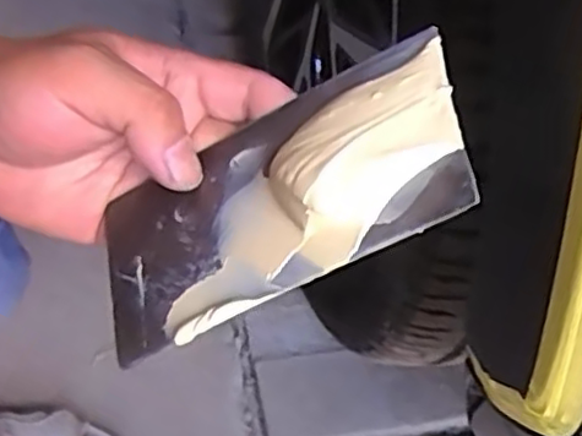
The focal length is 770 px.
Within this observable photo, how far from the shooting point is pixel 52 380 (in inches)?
29.54

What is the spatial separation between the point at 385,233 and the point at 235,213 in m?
0.06

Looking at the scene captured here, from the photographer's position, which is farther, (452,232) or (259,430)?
(259,430)

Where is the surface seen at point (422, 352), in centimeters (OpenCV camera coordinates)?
(9.4, 9.6, 55.1)

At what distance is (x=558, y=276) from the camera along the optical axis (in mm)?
263

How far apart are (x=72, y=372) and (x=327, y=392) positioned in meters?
0.25

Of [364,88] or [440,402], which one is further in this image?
[440,402]

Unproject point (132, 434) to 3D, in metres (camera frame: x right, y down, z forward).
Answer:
(-0.145, 0.198, 0.713)

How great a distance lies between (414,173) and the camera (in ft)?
0.77

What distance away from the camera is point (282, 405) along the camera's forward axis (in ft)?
2.45

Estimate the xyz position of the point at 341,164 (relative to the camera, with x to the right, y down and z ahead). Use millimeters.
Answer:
(15, -16, 234)

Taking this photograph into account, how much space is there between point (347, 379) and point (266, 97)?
0.53 m

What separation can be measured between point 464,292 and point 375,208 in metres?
0.24

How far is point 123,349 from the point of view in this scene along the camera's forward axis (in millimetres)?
253

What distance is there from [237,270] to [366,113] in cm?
6.5

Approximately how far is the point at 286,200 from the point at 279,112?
46mm

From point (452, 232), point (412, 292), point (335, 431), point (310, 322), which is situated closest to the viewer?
point (452, 232)

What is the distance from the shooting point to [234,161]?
0.28m

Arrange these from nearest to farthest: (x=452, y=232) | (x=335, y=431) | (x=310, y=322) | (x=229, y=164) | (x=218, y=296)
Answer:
(x=218, y=296)
(x=229, y=164)
(x=452, y=232)
(x=335, y=431)
(x=310, y=322)

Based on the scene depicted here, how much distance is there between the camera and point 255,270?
246 mm

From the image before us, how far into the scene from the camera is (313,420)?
73.5 cm

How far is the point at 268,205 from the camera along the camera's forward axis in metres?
0.26

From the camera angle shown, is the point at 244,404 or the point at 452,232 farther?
the point at 244,404
